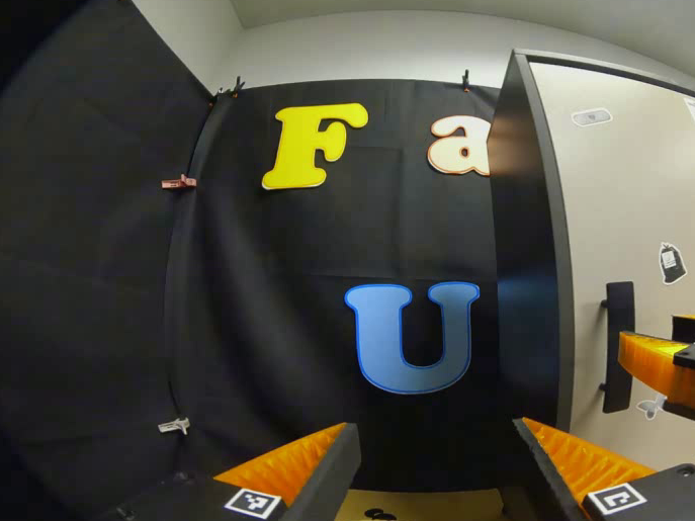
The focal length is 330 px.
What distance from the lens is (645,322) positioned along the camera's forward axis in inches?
9.15

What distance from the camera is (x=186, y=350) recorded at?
82.1 centimetres

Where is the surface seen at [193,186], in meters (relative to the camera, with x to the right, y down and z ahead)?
(-0.500, -0.261, 0.925)

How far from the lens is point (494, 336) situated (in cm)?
73.5

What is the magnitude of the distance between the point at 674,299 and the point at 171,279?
110.6 cm

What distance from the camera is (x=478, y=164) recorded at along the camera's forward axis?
0.88m

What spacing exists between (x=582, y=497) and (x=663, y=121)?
52.0 cm

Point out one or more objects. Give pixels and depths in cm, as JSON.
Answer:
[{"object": "handle", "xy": [621, 308], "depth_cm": 22.0}]

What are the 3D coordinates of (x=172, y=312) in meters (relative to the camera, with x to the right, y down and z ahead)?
(-0.528, 0.159, 0.849)

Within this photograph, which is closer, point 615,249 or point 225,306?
point 615,249

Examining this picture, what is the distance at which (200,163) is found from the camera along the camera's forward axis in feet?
3.11

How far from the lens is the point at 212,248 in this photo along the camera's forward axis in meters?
0.88

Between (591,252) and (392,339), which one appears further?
(392,339)

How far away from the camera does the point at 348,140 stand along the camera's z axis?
3.065 feet

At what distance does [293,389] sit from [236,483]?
0.76m

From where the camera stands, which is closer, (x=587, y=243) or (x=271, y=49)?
(x=587, y=243)

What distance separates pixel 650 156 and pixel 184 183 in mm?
1115

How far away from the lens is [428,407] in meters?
0.72
